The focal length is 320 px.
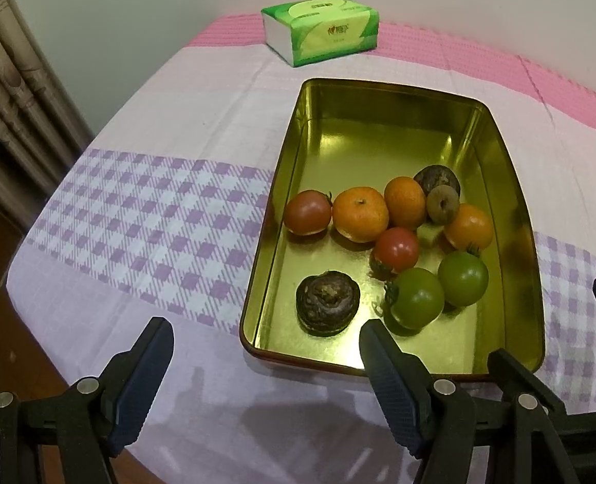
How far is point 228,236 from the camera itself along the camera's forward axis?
0.233 metres

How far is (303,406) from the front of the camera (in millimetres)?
170

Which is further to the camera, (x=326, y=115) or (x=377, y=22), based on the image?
(x=377, y=22)

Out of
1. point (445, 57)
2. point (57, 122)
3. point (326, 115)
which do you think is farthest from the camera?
point (57, 122)

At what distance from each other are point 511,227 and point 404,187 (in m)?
0.089

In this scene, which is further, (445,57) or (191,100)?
(445,57)

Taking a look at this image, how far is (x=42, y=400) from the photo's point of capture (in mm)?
58

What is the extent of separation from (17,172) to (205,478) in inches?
40.71

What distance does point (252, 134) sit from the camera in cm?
28.9

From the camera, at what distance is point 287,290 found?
0.208m

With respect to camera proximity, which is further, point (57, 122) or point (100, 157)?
point (57, 122)

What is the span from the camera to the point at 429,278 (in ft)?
0.581

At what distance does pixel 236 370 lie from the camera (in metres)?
0.183

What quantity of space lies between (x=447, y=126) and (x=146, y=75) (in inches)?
28.50

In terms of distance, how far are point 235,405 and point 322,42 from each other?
38.9 cm

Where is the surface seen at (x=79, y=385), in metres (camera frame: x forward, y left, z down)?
(0.064, 0.058, 0.040)

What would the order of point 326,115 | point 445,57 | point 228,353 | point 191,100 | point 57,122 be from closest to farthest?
1. point 228,353
2. point 326,115
3. point 191,100
4. point 445,57
5. point 57,122

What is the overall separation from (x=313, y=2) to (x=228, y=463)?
0.490m

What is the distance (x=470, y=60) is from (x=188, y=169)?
0.428 meters

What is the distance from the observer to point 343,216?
0.678 ft

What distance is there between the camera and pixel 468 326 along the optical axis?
0.187 m

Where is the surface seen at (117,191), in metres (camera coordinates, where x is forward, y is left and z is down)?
(0.267, 0.173, -0.049)

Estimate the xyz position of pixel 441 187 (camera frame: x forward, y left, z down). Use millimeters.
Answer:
(193, -96, -36)
